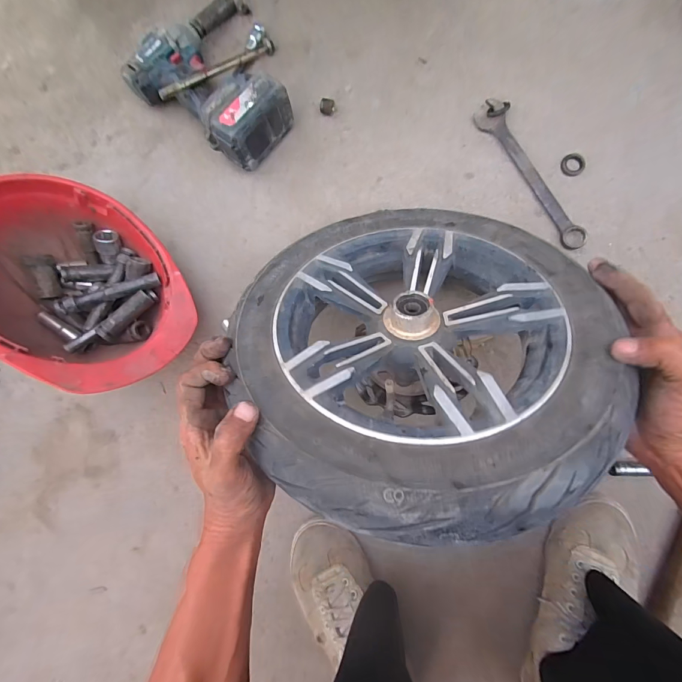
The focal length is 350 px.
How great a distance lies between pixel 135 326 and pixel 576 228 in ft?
2.037

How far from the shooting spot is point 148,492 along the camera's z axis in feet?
1.772

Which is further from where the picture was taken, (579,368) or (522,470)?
(579,368)

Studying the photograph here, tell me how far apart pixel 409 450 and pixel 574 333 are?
0.607 feet

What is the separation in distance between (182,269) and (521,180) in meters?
0.516

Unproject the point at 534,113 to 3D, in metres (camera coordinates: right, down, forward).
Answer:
(0.279, -0.327, 0.499)

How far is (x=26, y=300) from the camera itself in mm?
476

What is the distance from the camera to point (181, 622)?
264 millimetres

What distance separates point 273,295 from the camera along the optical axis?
1.230ft

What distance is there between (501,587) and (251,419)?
17.23 inches

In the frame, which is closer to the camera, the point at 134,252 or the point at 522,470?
the point at 522,470

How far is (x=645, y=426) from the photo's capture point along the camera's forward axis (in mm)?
286

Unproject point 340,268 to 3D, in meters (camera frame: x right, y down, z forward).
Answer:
(-0.001, -0.083, 0.393)

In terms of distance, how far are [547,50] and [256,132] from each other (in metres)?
0.440

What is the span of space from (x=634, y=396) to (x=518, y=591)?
343 millimetres

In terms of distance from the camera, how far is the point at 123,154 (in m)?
0.562

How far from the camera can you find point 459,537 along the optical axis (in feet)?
0.763

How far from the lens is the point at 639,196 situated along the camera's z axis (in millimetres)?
479

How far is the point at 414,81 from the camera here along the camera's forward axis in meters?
0.524

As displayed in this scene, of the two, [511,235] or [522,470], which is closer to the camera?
[522,470]

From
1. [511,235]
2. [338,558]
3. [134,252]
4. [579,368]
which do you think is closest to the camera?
[579,368]

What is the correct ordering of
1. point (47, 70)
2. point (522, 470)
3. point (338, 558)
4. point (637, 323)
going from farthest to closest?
1. point (47, 70)
2. point (338, 558)
3. point (637, 323)
4. point (522, 470)

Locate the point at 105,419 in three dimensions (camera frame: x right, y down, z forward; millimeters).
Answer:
(-369, 123, 542)
